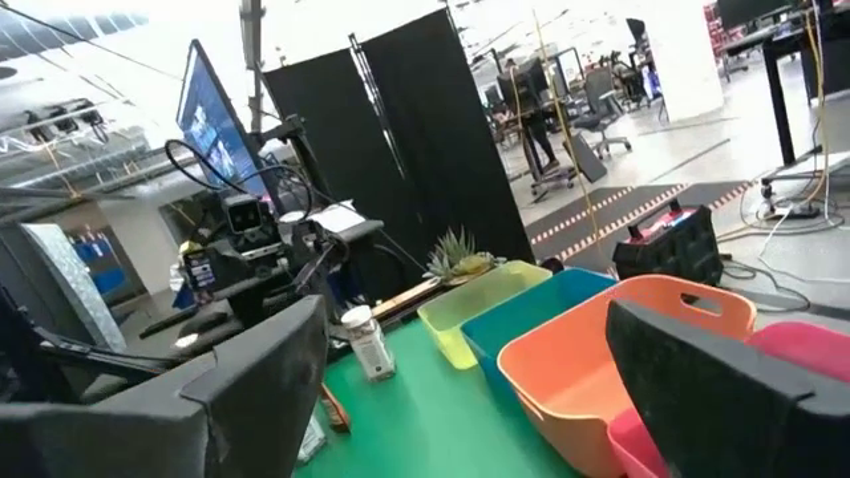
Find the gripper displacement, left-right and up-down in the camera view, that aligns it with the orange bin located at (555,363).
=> right 11.8 cm, down 22.1 cm
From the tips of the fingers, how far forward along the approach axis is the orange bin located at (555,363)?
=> 27.9 cm
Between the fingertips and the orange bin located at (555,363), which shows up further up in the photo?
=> the fingertips
